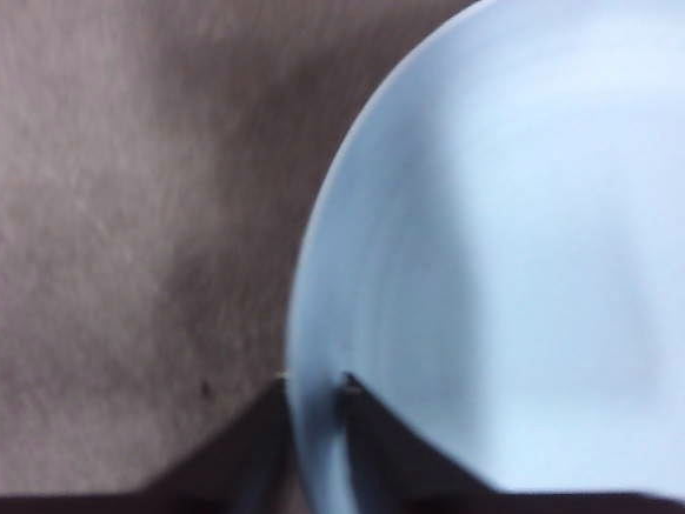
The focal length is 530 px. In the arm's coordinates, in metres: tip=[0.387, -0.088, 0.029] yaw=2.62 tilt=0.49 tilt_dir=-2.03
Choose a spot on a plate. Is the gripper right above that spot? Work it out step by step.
Plate: at (497, 260)
Where the gripper would land: (317, 391)
Gap right in the image ≈ 0.050 m
Gap up in the image ≈ 0.036 m
Image right, in the arm's axes = (cos(yaw), sin(yaw)) = (cos(2.62), sin(2.62)) = (-0.867, 0.498)
Image up, in the arm's axes = (-sin(yaw), cos(yaw)) = (-0.498, -0.867)
Move = gap right × image right + gap up × image up = 0.050 × (-0.867, 0.498) + 0.036 × (-0.498, -0.867) = (-0.061, -0.006) m
Target = tip + move = (0.387, -0.088) + (-0.061, -0.006) = (0.326, -0.094) m
Distance to move = √((-0.061)² + (-0.006)²) = 0.061 m
Lined up (within 0.02 m)? 0.061 ≥ 0.02, so no
